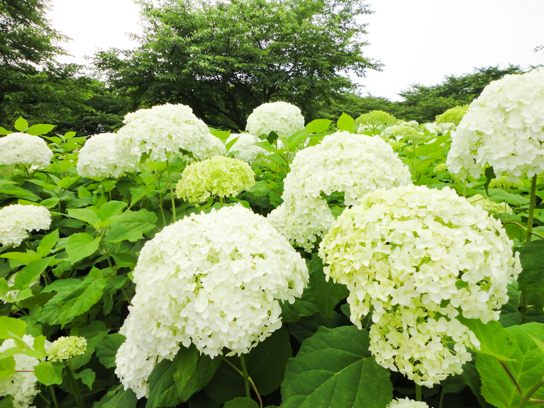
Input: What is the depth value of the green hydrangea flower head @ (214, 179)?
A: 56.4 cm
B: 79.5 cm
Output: A
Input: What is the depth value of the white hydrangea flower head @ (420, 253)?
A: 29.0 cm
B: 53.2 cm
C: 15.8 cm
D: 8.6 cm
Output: A
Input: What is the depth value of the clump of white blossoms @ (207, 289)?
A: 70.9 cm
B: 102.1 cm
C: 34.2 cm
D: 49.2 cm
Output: C
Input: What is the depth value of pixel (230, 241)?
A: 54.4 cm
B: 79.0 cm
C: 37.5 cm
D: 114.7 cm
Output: C
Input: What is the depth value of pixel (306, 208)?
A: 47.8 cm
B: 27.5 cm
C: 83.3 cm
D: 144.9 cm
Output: A
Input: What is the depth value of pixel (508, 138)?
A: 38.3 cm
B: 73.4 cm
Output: A
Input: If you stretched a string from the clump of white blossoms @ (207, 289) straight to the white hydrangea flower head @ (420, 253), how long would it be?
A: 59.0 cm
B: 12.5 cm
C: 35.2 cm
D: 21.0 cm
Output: D
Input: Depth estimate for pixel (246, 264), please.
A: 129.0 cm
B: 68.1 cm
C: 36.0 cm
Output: C
